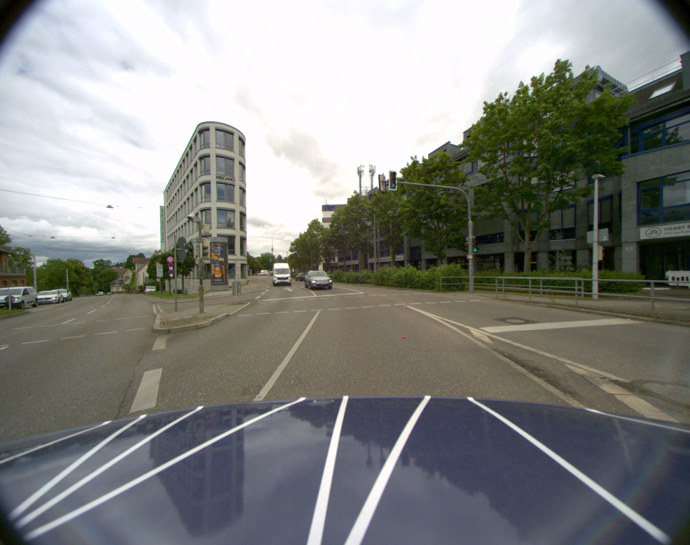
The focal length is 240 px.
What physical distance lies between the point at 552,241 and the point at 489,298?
1572cm

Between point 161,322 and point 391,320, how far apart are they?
9.19 m

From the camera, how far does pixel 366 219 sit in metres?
36.6

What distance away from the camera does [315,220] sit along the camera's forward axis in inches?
2341

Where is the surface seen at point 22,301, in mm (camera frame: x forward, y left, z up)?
(18769, 25079, -2065)

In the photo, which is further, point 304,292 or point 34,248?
point 34,248

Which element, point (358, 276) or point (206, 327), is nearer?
point (206, 327)

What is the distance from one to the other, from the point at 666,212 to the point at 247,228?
3901 cm

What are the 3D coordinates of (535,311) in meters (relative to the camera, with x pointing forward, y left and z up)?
(8.38, -6.54, -1.25)

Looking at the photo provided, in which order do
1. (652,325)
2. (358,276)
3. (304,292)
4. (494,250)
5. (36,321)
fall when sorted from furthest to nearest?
1. (358,276)
2. (494,250)
3. (304,292)
4. (36,321)
5. (652,325)

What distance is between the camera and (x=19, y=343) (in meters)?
7.23

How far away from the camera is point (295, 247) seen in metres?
78.6

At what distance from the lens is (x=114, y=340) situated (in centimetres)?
705

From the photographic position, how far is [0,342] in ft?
24.4

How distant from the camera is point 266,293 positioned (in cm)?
2055

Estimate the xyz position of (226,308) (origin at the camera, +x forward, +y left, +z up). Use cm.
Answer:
(1279, 633, -173)

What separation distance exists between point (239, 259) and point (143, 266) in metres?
56.5

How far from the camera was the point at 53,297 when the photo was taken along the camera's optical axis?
24748mm

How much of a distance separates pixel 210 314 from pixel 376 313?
294 inches

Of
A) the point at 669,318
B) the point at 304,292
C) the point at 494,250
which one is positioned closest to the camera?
the point at 669,318

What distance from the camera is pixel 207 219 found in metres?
32.8

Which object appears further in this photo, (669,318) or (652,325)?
(669,318)

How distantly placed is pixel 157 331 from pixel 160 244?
6030cm
